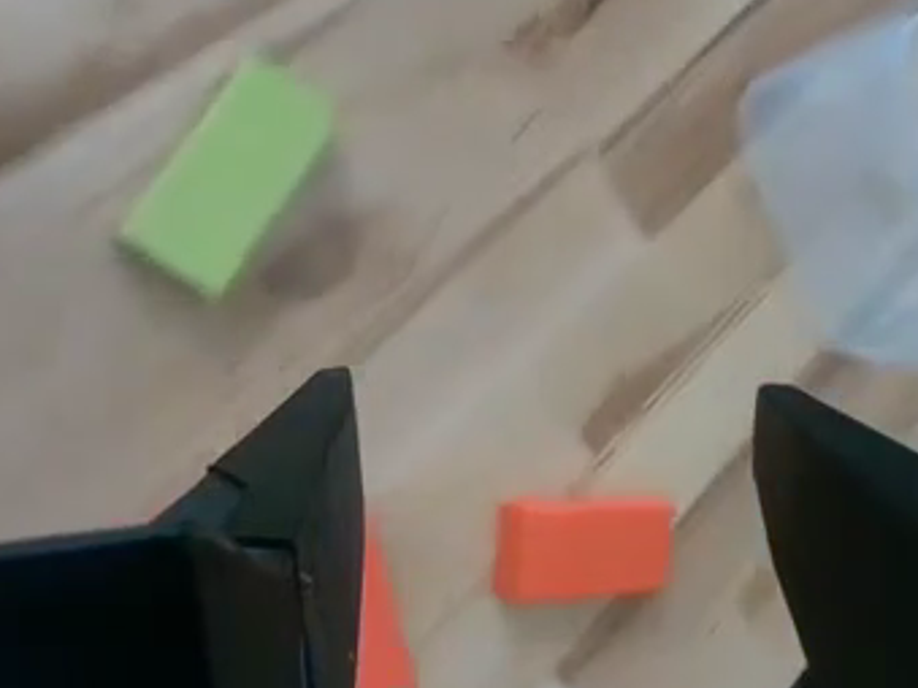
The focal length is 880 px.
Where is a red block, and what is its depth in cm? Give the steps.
Location: (583, 551)
Edges: (583, 502), (583, 597)
Apparent size = 597 − 502 = 95 px
Real size ≈ 3.0 cm
Depth = focal length × real size ÷ apparent size = 880 × 3.0 ÷ 95 = 27.8 cm
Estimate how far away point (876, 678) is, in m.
0.077
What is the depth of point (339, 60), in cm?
25.9
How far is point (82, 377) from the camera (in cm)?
22.2
